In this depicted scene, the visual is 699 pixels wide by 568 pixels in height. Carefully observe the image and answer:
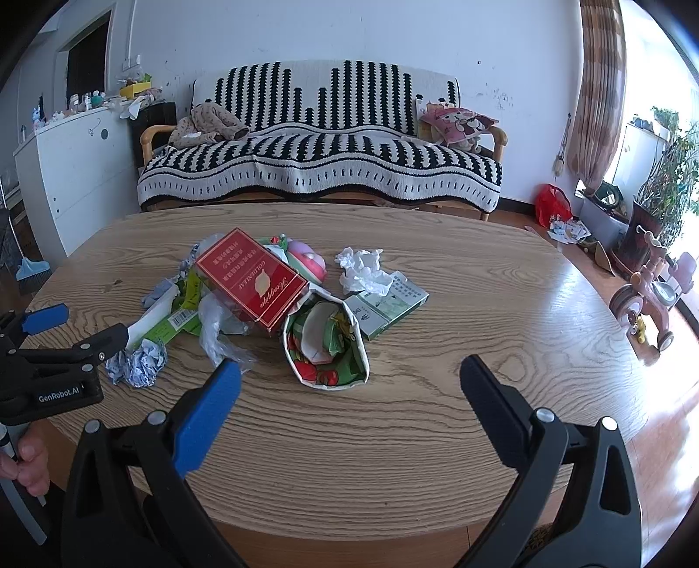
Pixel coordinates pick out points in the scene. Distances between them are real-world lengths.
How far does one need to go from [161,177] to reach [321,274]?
1.079 m

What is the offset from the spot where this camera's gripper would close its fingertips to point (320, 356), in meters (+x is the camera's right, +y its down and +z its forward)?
(-0.029, 0.026, 0.109)

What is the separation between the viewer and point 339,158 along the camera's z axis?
0.930 m

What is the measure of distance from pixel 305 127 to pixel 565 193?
226.2cm

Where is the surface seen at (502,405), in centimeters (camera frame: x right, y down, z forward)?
(5.0, 3.9, 7.2)

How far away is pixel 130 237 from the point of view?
431 mm

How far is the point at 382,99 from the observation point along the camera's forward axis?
4.026ft

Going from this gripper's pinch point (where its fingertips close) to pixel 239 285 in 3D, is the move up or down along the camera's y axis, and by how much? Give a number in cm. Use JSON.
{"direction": "up", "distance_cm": 3.8}

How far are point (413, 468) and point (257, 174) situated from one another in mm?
1037

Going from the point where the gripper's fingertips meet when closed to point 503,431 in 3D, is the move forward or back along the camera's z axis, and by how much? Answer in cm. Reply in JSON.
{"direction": "back", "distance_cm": 6.2}

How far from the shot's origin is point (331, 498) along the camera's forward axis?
0.507 ft

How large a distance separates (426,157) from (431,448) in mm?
1033

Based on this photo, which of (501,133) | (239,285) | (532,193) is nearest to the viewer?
(239,285)

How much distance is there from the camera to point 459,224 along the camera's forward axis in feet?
1.704

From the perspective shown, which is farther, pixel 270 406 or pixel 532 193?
pixel 532 193

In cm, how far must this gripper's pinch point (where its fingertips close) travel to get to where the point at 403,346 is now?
15.7

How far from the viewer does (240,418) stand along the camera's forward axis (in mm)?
199

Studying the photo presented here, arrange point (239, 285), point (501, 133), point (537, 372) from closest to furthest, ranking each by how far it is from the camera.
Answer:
point (239, 285)
point (537, 372)
point (501, 133)

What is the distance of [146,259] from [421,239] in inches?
19.39

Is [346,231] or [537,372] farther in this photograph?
[346,231]

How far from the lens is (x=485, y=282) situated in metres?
0.371

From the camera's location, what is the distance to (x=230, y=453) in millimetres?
173

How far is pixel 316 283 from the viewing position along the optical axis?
30.9 cm

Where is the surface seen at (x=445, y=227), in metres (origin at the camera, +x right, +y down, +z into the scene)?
(0.187, -0.119, 0.500)

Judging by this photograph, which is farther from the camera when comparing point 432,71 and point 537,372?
point 432,71

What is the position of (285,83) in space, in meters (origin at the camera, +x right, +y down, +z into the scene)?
(-0.369, -1.144, 1.157)

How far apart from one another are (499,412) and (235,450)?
20.0 centimetres
